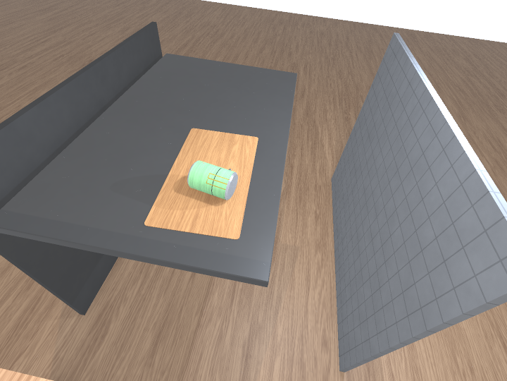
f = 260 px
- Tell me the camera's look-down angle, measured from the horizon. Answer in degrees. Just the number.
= 48
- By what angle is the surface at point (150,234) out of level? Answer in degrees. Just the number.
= 0
